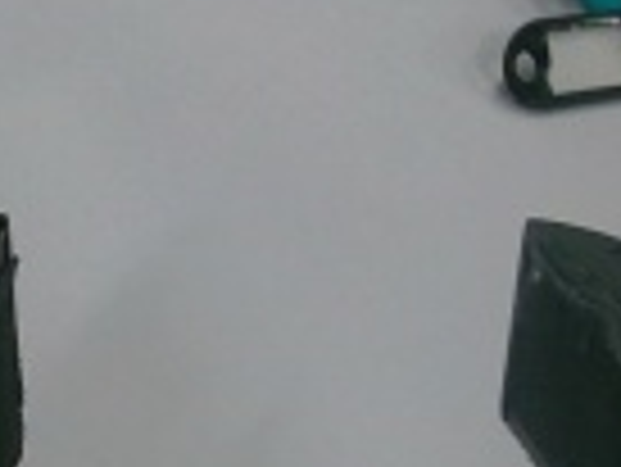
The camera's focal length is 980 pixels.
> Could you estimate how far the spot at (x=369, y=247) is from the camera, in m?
~0.214 meters
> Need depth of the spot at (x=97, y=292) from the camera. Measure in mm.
~191 millimeters
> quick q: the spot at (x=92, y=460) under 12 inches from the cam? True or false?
true
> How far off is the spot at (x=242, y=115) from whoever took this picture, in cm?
~22.4 centimeters
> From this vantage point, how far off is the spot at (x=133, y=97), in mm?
~219 millimeters
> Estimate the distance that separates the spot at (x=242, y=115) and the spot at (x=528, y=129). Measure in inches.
~2.7 inches
